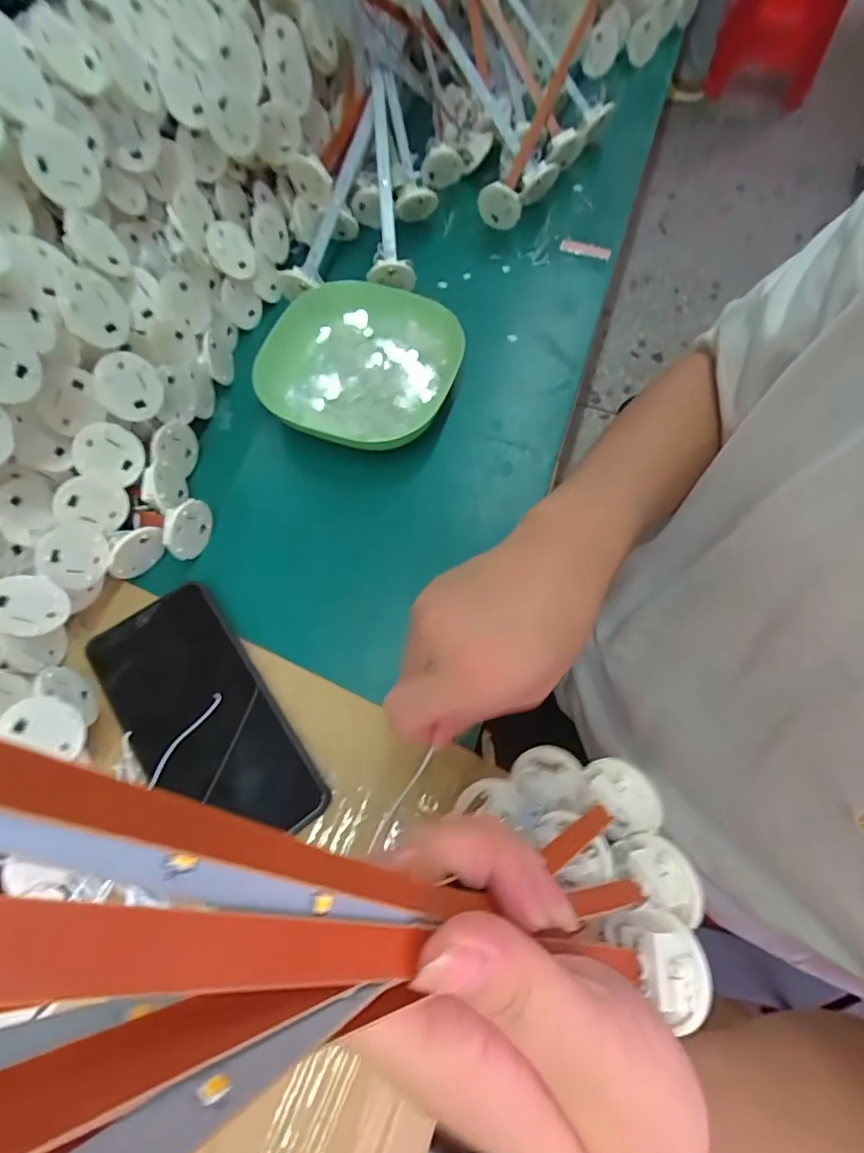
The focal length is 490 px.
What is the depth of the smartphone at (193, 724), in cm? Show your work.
Edge pixels: (157, 599), (297, 833)
Physical size across the line of sight ≈ 15.5 cm
Size in pixels = sqrt((297 - 157)^2 + (833 - 599)^2) = 273 px
Depth = focal length * physical size / size in pixels = 490 * 15.5 / 273 = 27.8 cm
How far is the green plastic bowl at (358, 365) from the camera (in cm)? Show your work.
Edge pixels: (254, 364), (462, 364)
Physical size across the line of sight ≈ 16.0 cm
Size in pixels = 462 - 254 = 208 px
Depth = focal length * physical size / size in pixels = 490 * 16.0 / 208 = 37.7 cm
